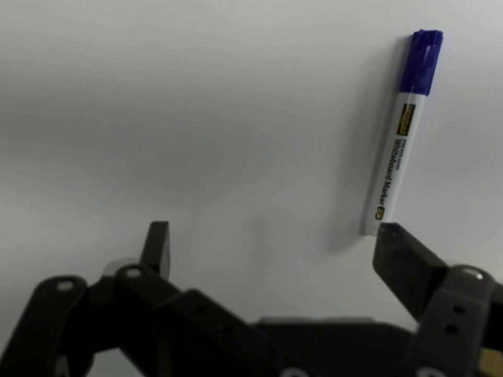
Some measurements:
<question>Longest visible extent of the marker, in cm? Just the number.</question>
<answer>13.0</answer>
